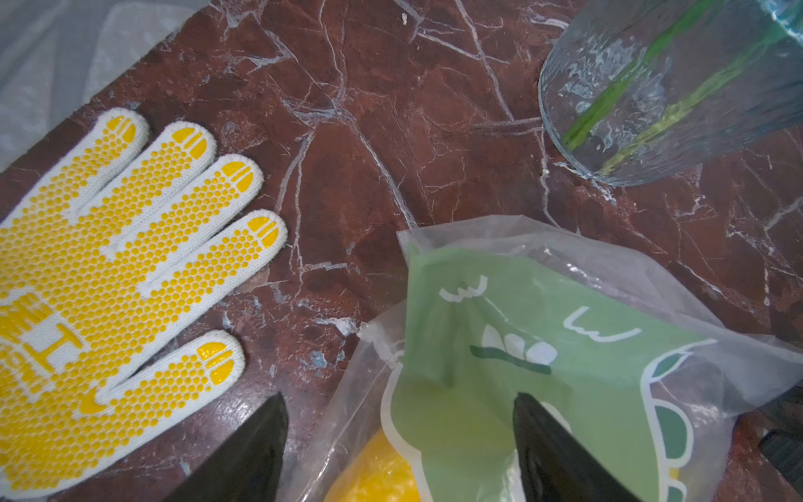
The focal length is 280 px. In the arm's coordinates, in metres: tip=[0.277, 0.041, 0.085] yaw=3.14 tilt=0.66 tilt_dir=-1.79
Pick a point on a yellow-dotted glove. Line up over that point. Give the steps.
Yellow-dotted glove: pixel (109, 283)
Where the gripper would land: (379, 361)
Offset right in the picture ≈ -0.145 m
Offset up in the picture ≈ 0.045 m
Picture right, in the arm's axes = (cos(yaw), sin(yaw)) = (cos(3.14), sin(3.14)) = (-1.000, 0.002)
Picture up, in the arm's axes = (-sin(yaw), cos(yaw)) = (-0.002, -1.000)
Move = offset right × picture right + offset up × picture up = -0.145 × (-1.000, 0.002) + 0.045 × (-0.002, -1.000) = (0.145, -0.045) m
Target = tip + move = (0.277, 0.041) + (0.145, -0.045) = (0.422, -0.004) m
Length of the move = √(0.145² + (-0.045)²) = 0.152 m
Lined up before moving (within 0.02 m)? 0.152 ≥ 0.02, so no
